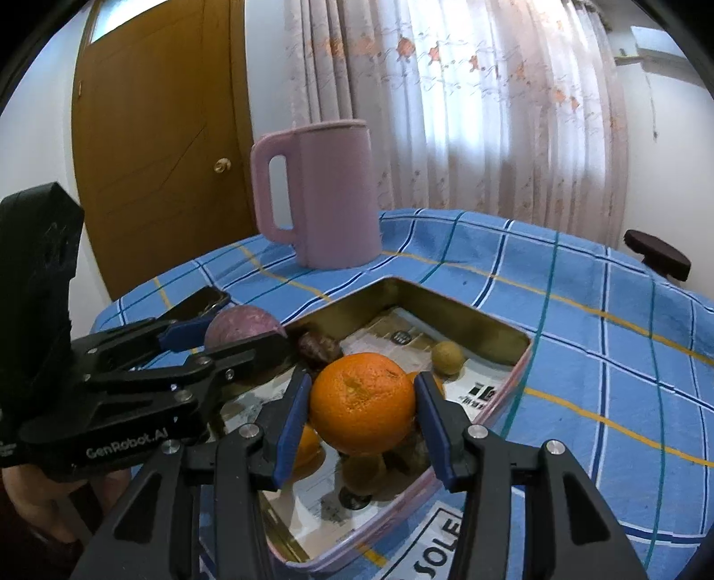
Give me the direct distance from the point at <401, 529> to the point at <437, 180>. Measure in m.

1.162 m

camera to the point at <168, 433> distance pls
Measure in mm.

66 mm

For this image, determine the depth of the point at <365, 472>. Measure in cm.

12.5 cm

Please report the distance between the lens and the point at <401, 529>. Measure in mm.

111 mm

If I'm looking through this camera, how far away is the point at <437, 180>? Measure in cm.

102.6 cm

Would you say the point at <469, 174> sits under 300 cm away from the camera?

Yes

